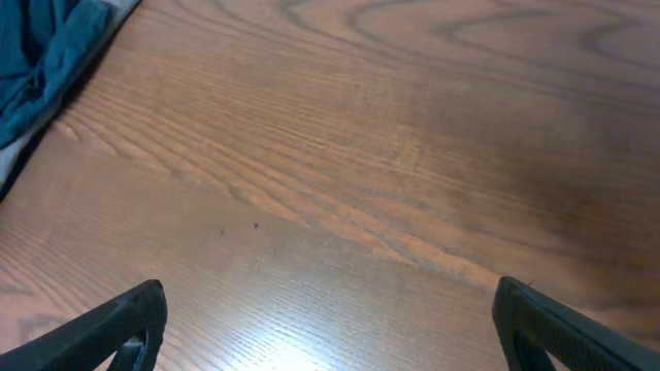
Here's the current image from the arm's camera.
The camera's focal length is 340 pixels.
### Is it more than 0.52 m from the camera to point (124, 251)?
No.

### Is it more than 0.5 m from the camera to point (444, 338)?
No.

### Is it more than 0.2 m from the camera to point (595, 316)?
Yes.

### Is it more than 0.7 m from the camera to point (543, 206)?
No.

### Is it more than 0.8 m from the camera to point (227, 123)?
No.

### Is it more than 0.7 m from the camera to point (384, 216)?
No.

